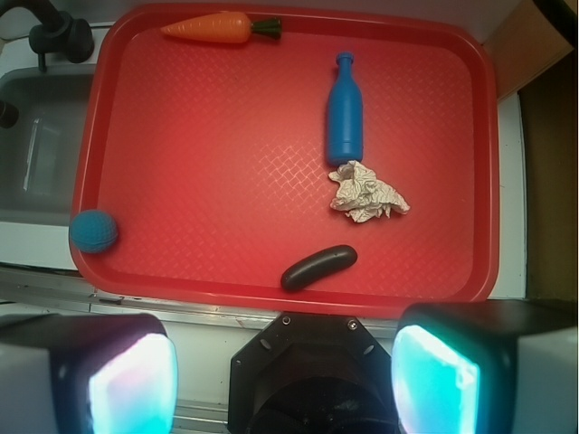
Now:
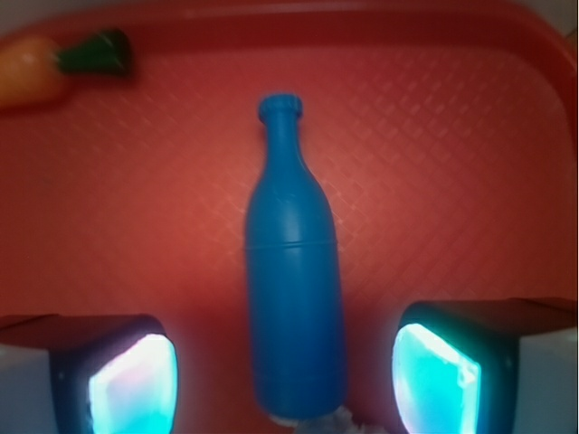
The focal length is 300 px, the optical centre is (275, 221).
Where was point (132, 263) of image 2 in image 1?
[262, 114]
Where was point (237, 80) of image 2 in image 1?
[316, 44]
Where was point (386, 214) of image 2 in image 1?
[376, 107]
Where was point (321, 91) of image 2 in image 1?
[353, 53]
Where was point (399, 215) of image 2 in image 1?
[381, 109]
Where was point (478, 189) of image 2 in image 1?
[418, 103]
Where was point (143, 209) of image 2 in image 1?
[269, 92]
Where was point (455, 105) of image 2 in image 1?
[412, 67]
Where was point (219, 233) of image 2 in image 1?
[302, 106]
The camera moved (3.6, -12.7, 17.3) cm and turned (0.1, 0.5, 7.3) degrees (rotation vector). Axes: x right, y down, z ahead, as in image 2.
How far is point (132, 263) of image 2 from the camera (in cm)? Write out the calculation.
In image 1: (262, 114)
Lens distortion: small
With the camera's turn undone = (262, 114) rotated by (-0.1, -0.5, -7.3) degrees = (246, 117)
Disparity in y = 117 - 263 = -146 px
Pixels from centre = 117 - 221 = -104 px
Depth = (focal length * move down - pixels from centre * move ahead) / disparity = (300 * (-12.7) - (-104) * 17.3) / (-146) = (-3810 - (-1799.2)) / (-146) = -2010.8 / (-146) = 13.8 cm
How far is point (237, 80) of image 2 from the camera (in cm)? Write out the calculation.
In image 1: (316, 44)
Lens distortion: small
With the camera's turn undone = (316, 44) rotated by (-0.1, -0.5, -7.3) degrees = (291, 41)
Disparity in x = 291 - 237 = 54 px
Pixels from centre = 291 - 275 = 16 px
Depth = (focal length * move right - pixels from centre * move ahead) / disparity = (300 * 3.6 - 16 * 17.3) / 54 = (1080 - 276.8) / 54 = 803.2 / 54 = 14.9 cm
